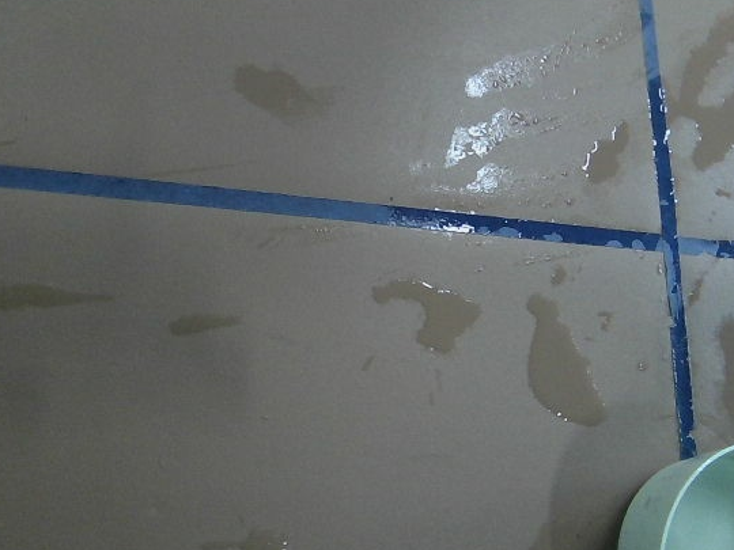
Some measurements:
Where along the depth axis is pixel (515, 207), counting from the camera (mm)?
322
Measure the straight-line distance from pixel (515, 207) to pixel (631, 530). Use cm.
16.3
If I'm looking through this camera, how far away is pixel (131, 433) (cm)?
25.5
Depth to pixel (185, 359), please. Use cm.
26.6
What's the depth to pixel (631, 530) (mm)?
285
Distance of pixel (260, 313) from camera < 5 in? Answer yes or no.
No.
